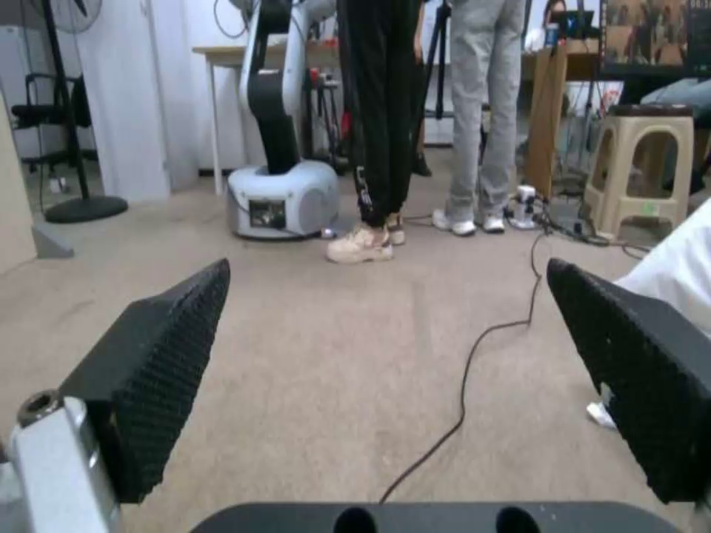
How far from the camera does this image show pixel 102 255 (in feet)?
5.203

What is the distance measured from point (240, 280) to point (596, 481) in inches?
46.14

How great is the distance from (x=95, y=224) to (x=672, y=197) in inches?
113.66

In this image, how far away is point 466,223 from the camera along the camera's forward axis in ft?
5.944

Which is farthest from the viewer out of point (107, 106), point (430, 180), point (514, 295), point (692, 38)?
point (430, 180)

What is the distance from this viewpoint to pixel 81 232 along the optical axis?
1.859m

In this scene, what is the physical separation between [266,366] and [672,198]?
1835 millimetres

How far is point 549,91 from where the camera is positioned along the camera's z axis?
242.6 centimetres

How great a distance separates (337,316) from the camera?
116.2 cm

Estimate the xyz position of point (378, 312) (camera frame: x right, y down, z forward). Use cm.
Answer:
(7.1, 11.7, 118.8)

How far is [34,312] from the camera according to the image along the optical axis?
117.8cm

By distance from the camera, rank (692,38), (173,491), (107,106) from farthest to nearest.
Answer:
1. (107,106)
2. (692,38)
3. (173,491)

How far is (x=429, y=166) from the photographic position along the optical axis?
10.649ft

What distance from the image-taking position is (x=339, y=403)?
2.767ft

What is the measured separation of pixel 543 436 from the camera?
0.747 m

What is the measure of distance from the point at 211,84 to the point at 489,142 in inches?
69.47

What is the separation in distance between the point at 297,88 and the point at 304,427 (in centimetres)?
126.4

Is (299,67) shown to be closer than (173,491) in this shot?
No

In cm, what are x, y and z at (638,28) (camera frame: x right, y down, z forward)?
(125.3, -78.7, 160.5)

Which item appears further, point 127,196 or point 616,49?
point 127,196

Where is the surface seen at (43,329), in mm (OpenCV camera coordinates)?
(-952, 149, 1090)

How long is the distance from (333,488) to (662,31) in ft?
6.594

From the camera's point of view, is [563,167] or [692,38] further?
[563,167]
